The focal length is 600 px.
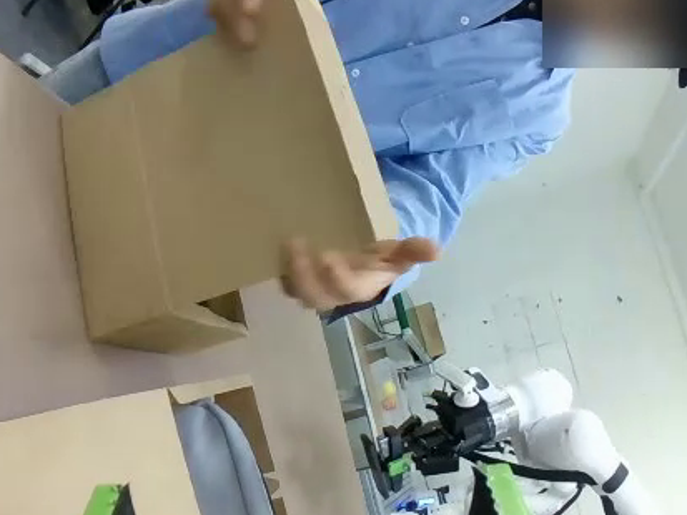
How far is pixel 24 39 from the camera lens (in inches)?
72.62

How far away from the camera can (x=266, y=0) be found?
1.518ft

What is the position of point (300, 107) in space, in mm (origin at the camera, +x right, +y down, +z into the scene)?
(-32, -115, 450)

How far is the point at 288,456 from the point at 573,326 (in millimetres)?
3037

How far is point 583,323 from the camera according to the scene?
3.497m

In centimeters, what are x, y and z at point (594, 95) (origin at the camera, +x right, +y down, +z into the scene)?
(142.5, -93.9, 315.5)

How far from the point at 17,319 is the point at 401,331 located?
6.539 feet

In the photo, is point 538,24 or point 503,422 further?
point 503,422

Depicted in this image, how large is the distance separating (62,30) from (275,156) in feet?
7.100

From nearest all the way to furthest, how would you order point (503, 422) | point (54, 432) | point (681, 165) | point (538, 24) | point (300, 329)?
point (54, 432)
point (538, 24)
point (503, 422)
point (300, 329)
point (681, 165)

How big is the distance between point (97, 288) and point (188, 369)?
191mm

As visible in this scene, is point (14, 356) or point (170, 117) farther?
point (170, 117)

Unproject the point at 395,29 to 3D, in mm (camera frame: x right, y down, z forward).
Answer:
(62, -265, 664)

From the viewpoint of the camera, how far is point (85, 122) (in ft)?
1.696

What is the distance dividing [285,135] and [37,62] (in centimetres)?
179.7

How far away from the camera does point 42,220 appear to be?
0.470 m

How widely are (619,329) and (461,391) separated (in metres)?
2.959

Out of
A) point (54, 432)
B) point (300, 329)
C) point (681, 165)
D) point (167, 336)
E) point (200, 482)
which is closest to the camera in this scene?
point (54, 432)

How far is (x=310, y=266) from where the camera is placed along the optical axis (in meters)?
0.432

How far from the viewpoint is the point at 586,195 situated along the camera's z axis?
12.426ft

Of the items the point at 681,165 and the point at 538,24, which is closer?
the point at 538,24

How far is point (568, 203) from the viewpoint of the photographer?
3.789 m

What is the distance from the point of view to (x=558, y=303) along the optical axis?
357.3 centimetres
